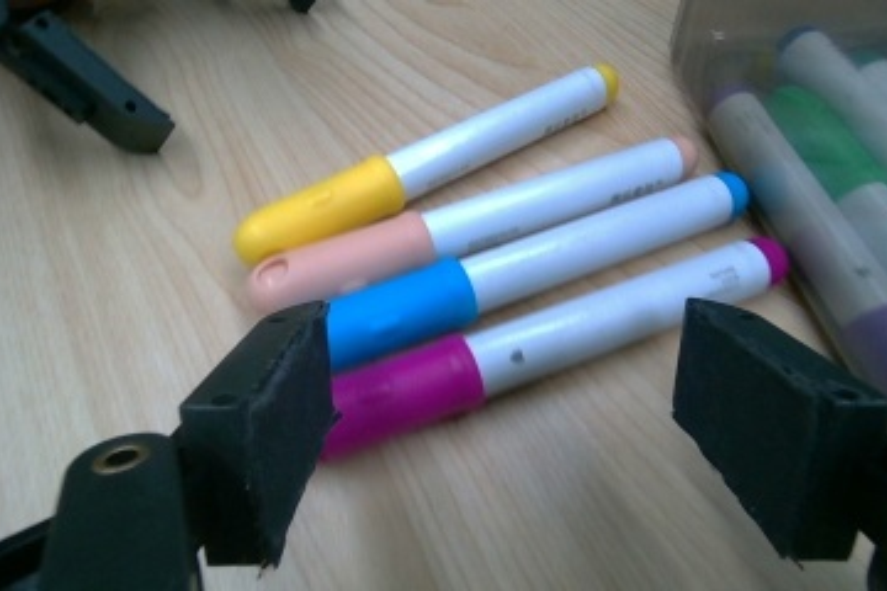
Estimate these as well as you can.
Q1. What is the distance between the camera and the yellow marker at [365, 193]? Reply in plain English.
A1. 145 mm from the camera.

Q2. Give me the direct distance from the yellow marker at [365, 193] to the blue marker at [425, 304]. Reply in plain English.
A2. Best guess: 39 mm.

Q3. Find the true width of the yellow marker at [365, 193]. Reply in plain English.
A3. My estimate is 14 mm.

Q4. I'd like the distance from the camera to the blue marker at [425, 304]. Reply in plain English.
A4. The depth is 126 mm.

